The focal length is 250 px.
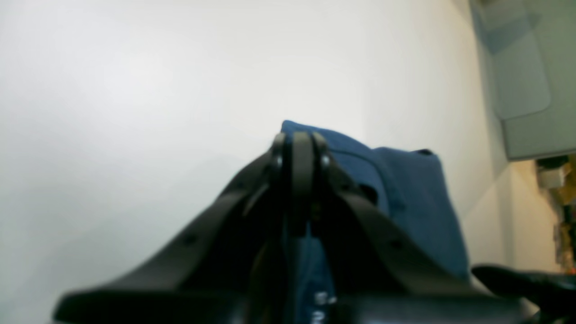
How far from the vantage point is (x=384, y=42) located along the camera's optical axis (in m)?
0.30

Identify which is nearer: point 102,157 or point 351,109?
point 102,157

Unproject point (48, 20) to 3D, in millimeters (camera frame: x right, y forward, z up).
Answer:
(-122, 119, 72)

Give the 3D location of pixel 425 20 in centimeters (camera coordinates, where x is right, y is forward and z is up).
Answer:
(21.0, 38.5, 23.0)

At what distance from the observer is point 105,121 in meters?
0.12

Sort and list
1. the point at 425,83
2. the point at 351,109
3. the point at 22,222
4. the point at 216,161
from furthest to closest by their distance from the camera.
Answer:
1. the point at 425,83
2. the point at 351,109
3. the point at 216,161
4. the point at 22,222

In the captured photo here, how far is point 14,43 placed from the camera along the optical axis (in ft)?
0.36

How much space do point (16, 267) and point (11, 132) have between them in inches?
2.29

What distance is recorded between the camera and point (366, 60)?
0.889 ft

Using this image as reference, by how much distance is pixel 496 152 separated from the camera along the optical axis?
0.52 metres

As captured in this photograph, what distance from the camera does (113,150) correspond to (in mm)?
125

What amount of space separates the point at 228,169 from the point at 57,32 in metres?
0.11

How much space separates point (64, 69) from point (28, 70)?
0.01 metres

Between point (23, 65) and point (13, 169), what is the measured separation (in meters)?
0.05

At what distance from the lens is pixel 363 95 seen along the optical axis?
257 millimetres

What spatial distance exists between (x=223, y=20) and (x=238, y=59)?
2.9 cm

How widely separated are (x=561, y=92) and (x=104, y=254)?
0.87 m

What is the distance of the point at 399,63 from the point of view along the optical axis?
1.025 feet

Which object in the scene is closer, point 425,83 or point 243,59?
point 243,59

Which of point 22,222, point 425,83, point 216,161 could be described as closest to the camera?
point 22,222

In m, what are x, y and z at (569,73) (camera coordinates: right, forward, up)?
(0.641, 0.549, 0.212)

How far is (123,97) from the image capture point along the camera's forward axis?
0.433ft

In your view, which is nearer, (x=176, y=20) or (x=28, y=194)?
(x=28, y=194)
